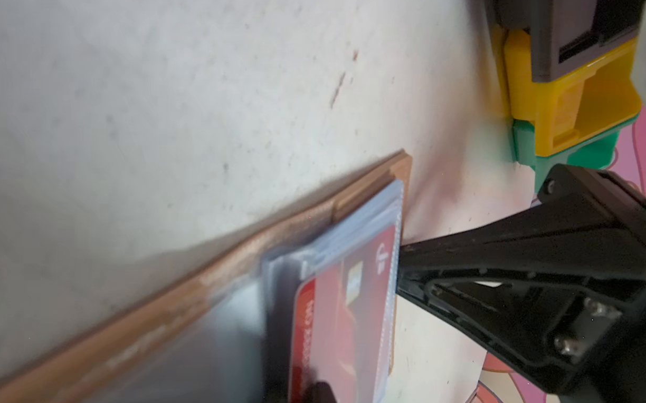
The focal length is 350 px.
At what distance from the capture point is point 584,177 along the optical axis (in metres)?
0.162

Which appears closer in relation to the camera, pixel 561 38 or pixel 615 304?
pixel 615 304

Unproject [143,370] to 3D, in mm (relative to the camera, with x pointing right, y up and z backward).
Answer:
(-33, -29, -61)

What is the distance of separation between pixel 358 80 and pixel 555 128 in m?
0.227

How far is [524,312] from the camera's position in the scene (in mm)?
154

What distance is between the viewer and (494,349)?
151 millimetres

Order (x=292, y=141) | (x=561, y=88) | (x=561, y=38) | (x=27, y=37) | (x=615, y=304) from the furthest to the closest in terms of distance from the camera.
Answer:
(x=561, y=88), (x=561, y=38), (x=615, y=304), (x=292, y=141), (x=27, y=37)

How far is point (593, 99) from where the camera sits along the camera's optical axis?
0.940 ft

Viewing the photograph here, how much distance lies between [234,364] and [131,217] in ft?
0.137

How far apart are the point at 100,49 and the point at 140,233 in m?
0.027

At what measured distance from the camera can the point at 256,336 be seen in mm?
83

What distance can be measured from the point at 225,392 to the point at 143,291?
1.29 inches

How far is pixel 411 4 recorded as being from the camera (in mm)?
112

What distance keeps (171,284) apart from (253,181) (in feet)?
0.082

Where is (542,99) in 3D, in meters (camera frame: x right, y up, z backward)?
(0.127, 0.056, -0.219)

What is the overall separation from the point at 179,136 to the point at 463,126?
0.584 ft

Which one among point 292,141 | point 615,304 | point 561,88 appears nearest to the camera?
point 292,141

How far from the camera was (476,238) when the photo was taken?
0.467 feet

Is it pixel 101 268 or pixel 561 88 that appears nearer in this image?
pixel 101 268

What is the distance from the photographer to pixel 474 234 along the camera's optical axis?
5.66 inches

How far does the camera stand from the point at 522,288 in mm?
156

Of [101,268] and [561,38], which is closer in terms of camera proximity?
[101,268]

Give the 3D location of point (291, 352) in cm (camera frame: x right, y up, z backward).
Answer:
(-0.8, -3.4, -8.5)
